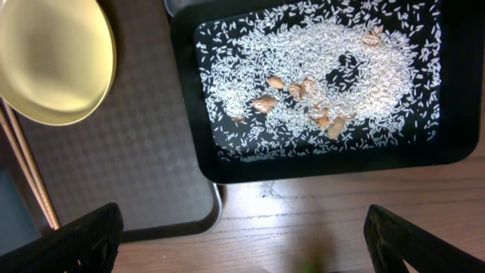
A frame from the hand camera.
Q: does the thin wooden chopstick at <49, 213> fall within 28 cm of gripper tips
A: Nope.
Q: What is the current distance between the fingertips and the black tray at <455, 142>? (Unit: centimeters)
A: 27.3 cm.
Q: how far is the round yellow plate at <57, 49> off the gripper centerline, left or right? (Unit: centimeters)
A: 23.0 cm left.
Q: In the hand cam, gripper up or down to aim squarely at the round yellow plate?
A: Up.
Q: Let me know the depth of the round yellow plate. (Unit: centimeters)
A: 30.5 cm.
